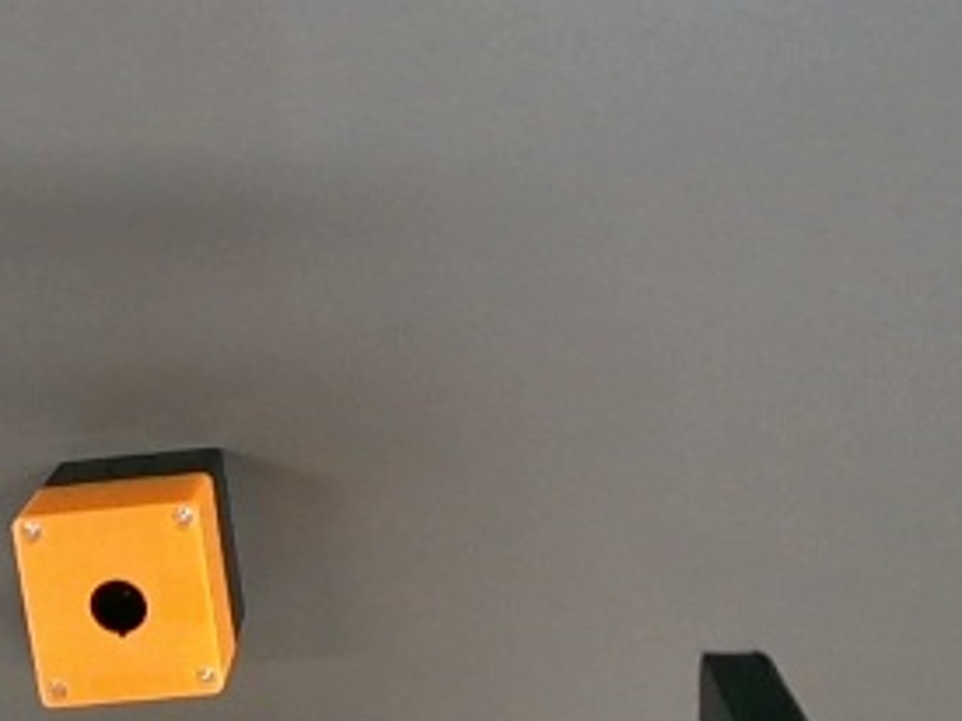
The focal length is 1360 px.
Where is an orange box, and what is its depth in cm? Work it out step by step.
Position in the image: (124, 547)
Endpoints: (114, 458), (140, 698)
Apparent size = sqrt((140 - 114)**2 + (698 - 458)**2) = 241 px
Actual size ~ 9.3 cm
Depth = focal length * actual size / apparent size = 1360 * 9.3 / 241 = 52.5 cm
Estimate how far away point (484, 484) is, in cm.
56.3
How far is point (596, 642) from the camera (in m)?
0.57
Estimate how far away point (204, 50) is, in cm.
54.1
